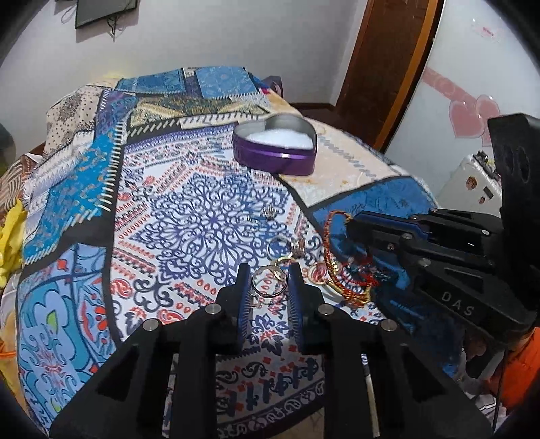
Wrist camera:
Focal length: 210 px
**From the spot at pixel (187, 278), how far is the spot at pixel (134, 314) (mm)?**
43

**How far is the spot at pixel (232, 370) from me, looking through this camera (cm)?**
8

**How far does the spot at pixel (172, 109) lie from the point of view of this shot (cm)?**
27

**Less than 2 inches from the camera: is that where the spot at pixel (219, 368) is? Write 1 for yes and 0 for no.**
0

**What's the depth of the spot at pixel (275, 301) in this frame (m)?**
0.13

